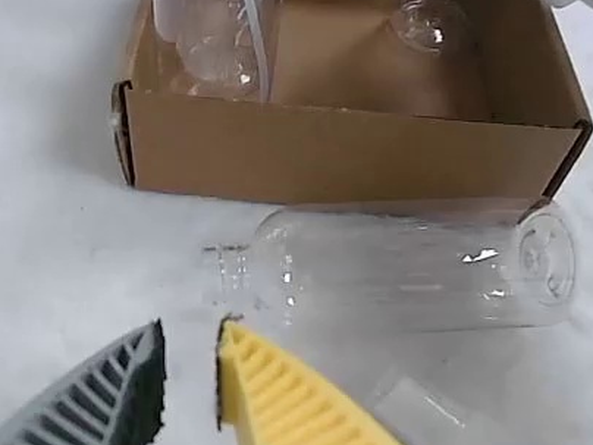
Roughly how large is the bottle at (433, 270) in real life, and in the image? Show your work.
Actual span ≈ 12.0 cm
Edge pixels: (219, 281), (574, 263)
Apparent span = √((574 − 219)² + (281 − 263)²) = 355 px
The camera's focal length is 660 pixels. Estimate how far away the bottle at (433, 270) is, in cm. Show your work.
Depth = focal length × actual span ÷ apparent span = 660 × 12.0 ÷ 355 = 22.3 cm
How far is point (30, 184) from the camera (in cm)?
24.4
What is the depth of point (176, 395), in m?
0.19
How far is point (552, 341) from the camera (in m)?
0.21
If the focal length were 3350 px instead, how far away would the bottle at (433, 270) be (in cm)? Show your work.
Depth = focal length × actual span ÷ apparent span = 3350 × 12.0 ÷ 355 = 113.2 cm
